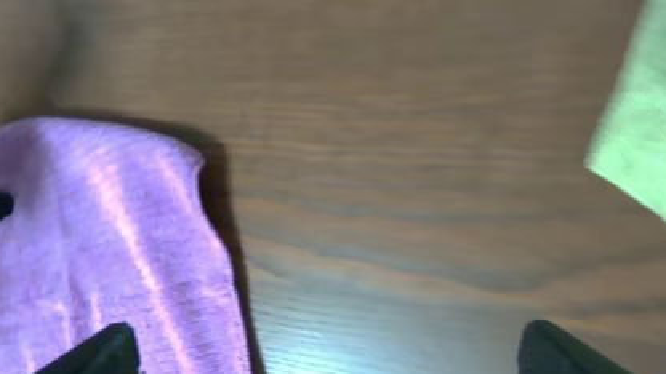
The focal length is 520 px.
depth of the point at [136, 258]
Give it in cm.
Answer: 36.8
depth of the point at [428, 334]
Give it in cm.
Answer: 29.1
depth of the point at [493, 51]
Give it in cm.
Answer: 28.5
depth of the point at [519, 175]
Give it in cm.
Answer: 27.7
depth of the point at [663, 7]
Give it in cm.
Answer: 24.3
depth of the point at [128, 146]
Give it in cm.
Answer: 37.6
